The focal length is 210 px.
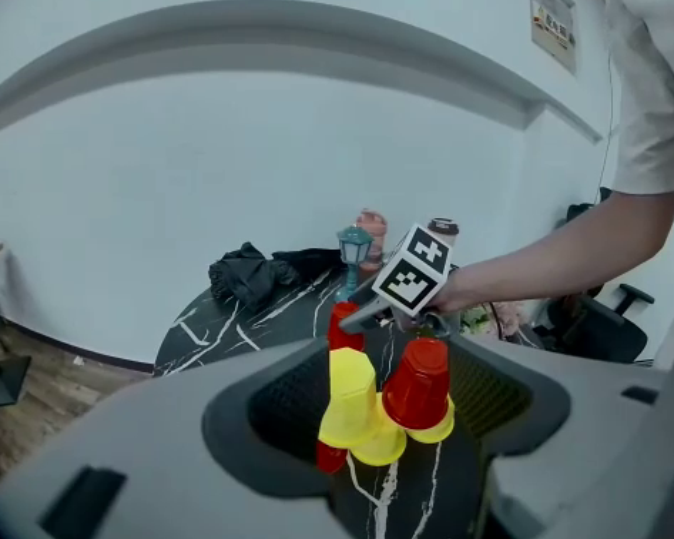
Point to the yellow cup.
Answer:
[349, 391]

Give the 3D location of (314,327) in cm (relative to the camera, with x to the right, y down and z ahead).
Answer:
(-4.8, 11.8, 44.7)

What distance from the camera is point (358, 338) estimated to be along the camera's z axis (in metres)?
0.381

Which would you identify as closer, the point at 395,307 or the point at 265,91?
the point at 395,307

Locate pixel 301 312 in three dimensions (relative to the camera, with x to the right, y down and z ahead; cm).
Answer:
(-7.9, 9.6, 48.6)

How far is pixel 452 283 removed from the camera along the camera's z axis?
0.259m

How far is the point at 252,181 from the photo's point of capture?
2.222 ft

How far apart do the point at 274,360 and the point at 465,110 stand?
98.5 cm

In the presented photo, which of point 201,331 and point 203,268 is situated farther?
point 203,268

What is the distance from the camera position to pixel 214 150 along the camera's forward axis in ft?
2.021

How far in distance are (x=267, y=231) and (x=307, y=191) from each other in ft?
0.659

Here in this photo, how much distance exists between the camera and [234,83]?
1.709ft

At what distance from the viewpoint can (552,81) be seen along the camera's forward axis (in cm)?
39.5

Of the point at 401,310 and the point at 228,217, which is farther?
the point at 228,217

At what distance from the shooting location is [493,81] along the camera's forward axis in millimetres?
517

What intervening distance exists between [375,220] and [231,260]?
1.311ft

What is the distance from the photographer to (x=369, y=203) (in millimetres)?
752

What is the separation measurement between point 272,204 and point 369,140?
0.401 m
